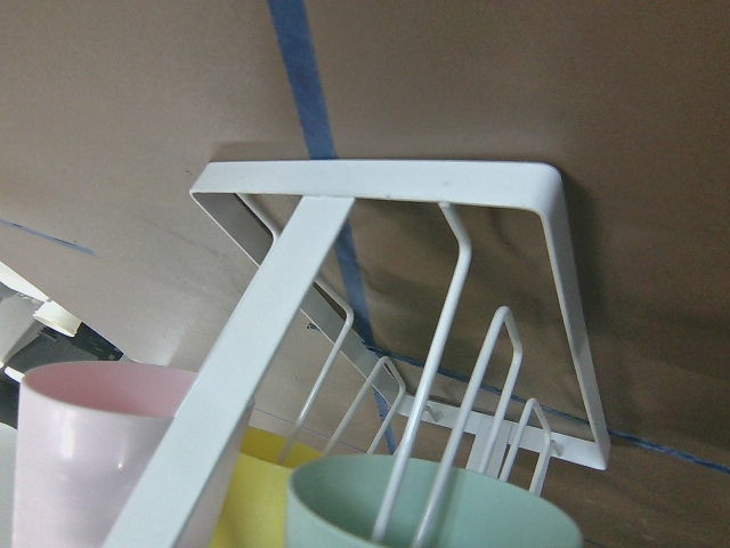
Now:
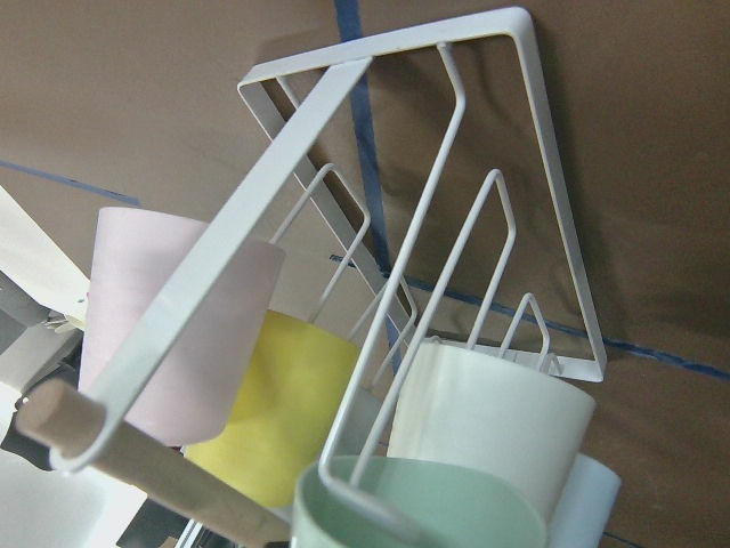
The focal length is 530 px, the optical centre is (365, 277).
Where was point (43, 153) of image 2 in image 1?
out of view
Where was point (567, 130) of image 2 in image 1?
[592, 276]
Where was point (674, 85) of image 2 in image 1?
out of view
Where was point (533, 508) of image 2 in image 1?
out of view
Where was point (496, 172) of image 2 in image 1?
[505, 311]
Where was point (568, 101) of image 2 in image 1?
[597, 253]
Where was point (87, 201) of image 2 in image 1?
[33, 240]
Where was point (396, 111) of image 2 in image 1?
[383, 227]
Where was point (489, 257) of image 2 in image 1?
hidden
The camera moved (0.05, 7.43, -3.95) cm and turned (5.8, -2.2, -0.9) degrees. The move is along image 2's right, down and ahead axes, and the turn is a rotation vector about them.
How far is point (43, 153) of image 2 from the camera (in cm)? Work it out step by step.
Match in image 1: out of view, so can't triangulate
Depth by eye ≈ 41.1 cm
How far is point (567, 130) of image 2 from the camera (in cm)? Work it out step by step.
Match in image 1: (592, 276)
Lens distortion: small
With the camera's turn undone = (592, 276) rotated by (-5.8, 2.2, 0.9) degrees = (617, 334)
Shift in y = 334 − 130 = 204 px
Pixels from centre = 334 − 277 = 57 px
Depth = (focal length × move down − pixels from centre × move ahead) / shift = (530 × 7.43 − 57 × (-3.95)) / 204 = (3937.9 − (-225.15)) / 204 = 4163.05 / 204 = 20.4 cm
